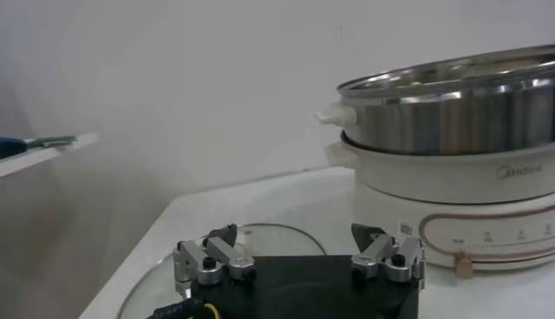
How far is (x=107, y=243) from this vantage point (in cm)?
81.7

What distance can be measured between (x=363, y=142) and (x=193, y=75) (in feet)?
1.553

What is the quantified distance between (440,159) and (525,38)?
2.015ft

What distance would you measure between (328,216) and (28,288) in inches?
38.30

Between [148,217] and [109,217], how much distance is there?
0.110m

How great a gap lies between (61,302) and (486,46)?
1.386 metres

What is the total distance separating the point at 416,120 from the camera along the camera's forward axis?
28.9cm

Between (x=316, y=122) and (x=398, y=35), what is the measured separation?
0.267 m

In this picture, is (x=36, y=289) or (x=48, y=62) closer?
(x=48, y=62)

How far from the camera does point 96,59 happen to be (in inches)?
25.98

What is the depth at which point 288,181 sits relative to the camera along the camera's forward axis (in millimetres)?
699

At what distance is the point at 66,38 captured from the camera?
645 millimetres

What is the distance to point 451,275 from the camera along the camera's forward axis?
1.081 feet

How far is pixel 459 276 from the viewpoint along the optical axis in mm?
312

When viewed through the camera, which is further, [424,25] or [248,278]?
[424,25]

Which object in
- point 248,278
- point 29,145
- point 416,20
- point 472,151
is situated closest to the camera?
point 248,278

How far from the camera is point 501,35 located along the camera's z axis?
2.121 ft

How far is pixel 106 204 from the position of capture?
77.7 cm

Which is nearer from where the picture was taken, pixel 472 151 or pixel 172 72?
pixel 472 151

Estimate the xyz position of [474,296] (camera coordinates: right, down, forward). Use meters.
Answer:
(0.206, 0.142, 0.298)

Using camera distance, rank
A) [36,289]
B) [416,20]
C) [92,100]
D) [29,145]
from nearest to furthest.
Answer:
[29,145], [416,20], [92,100], [36,289]

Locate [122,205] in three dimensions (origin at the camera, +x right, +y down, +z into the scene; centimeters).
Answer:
(-43.3, 11.7, 77.8)

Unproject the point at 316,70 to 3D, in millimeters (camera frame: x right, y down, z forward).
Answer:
(84, -214, 665)
